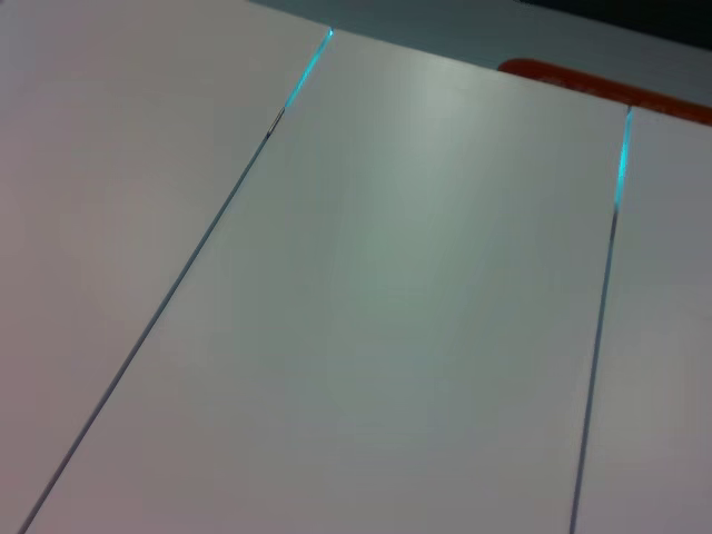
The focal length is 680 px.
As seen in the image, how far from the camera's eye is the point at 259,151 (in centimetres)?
73.7

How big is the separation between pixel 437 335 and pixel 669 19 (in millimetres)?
1680

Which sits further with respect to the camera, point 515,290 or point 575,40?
point 575,40

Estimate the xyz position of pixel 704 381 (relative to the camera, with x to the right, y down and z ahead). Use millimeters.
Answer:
(318, 99, 611)

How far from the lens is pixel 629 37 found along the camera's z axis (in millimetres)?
1917

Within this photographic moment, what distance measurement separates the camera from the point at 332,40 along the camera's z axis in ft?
2.833

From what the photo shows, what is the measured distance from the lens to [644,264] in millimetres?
682

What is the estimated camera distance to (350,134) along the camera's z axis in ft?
2.506

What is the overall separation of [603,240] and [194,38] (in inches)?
21.42

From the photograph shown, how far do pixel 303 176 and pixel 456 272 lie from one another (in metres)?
0.194

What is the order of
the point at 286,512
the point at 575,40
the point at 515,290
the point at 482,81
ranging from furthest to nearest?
1. the point at 575,40
2. the point at 482,81
3. the point at 515,290
4. the point at 286,512

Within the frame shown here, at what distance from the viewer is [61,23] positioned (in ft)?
2.788

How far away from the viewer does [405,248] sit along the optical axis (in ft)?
2.198

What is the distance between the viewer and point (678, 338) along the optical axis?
0.634m

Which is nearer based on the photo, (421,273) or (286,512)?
(286,512)

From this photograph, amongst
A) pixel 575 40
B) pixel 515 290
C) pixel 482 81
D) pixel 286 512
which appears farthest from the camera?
pixel 575 40

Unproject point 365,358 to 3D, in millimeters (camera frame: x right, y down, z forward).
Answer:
(15, 78, 593)

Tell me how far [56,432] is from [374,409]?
9.95 inches

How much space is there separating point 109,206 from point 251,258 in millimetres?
157

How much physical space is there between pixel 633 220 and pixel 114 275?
0.525 metres

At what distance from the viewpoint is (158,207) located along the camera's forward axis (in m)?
0.682

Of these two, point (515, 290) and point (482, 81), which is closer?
point (515, 290)

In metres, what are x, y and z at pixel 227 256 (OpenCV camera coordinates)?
(-0.116, -0.013, 0.649)
